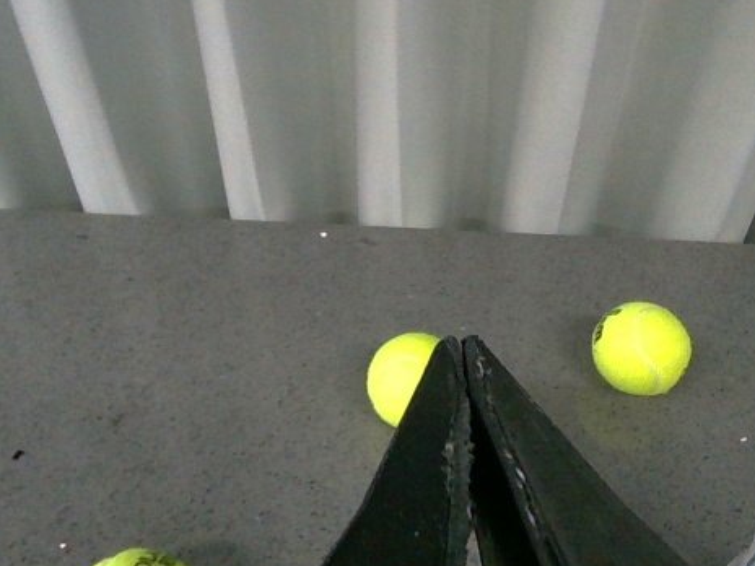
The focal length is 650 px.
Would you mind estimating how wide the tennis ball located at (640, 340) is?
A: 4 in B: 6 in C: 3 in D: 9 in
C
